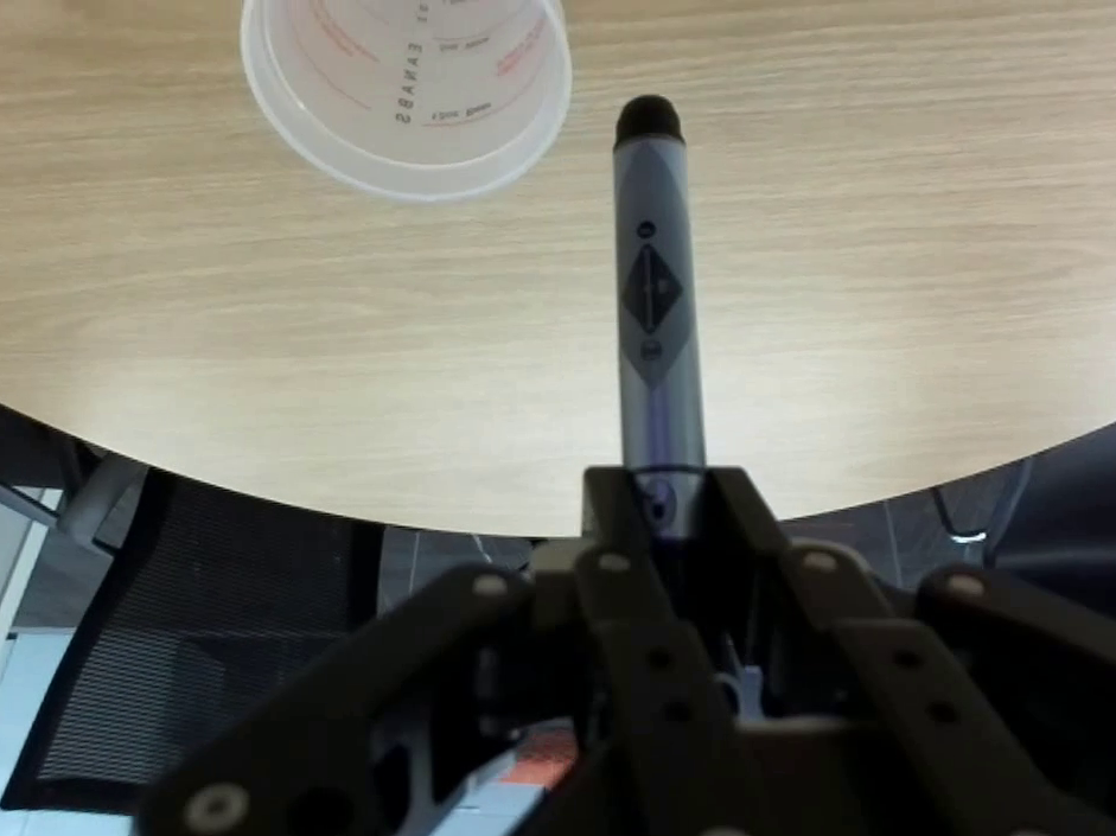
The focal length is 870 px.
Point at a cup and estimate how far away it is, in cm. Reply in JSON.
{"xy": [427, 167], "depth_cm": 28.2}
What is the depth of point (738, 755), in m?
0.081
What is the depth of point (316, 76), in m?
0.267
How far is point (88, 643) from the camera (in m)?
1.151
